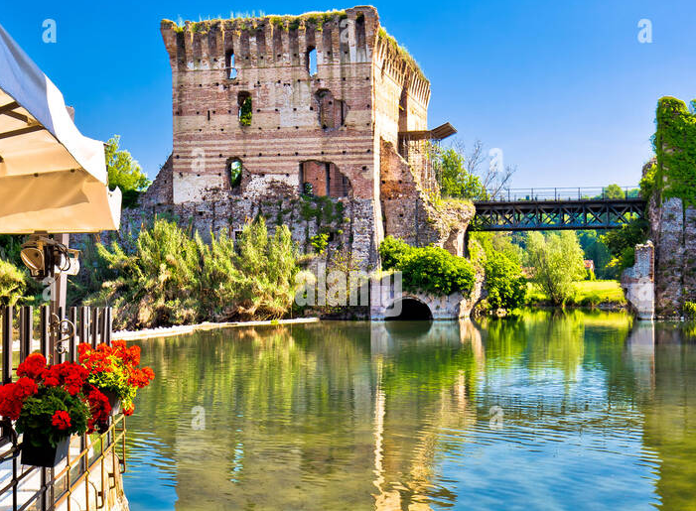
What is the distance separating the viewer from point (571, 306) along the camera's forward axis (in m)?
51.7

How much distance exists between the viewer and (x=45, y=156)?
18.2ft

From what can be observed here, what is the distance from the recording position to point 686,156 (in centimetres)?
4033

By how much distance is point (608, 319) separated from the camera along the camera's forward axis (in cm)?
4244

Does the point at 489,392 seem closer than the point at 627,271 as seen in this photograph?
Yes

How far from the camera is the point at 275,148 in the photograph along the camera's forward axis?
4120 centimetres

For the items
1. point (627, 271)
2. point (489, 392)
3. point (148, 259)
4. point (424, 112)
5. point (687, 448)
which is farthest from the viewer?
point (424, 112)

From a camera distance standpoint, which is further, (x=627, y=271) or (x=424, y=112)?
(x=424, y=112)

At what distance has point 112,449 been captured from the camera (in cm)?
631

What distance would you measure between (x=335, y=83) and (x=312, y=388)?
2722cm

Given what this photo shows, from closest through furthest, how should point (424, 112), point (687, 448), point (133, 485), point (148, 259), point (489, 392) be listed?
point (133, 485) → point (687, 448) → point (489, 392) → point (148, 259) → point (424, 112)

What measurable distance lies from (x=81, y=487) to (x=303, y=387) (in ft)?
33.7

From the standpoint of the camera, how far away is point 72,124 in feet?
15.3

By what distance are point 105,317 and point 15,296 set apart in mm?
24820

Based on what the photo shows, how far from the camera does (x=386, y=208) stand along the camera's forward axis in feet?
139

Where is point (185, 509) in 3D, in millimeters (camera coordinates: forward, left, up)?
(7776, 1519, -2365)

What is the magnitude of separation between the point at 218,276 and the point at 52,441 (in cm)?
3098

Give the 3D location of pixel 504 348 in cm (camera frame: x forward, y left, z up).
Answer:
(2403, -444, -265)

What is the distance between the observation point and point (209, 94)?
41.6 m

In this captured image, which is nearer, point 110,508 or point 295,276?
point 110,508

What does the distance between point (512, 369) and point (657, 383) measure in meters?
3.38

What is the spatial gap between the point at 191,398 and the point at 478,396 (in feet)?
16.0

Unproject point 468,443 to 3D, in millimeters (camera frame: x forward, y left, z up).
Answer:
(10565, -1511, -2357)
